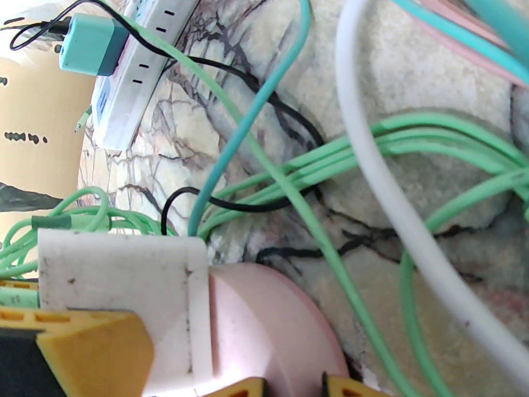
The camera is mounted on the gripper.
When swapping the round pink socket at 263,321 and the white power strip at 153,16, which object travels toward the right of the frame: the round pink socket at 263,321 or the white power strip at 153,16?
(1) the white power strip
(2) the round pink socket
(1) the white power strip

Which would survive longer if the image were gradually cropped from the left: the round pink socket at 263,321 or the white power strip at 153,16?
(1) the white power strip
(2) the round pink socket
(2) the round pink socket

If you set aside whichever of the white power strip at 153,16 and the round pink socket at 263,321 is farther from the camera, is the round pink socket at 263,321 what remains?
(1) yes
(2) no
(1) yes

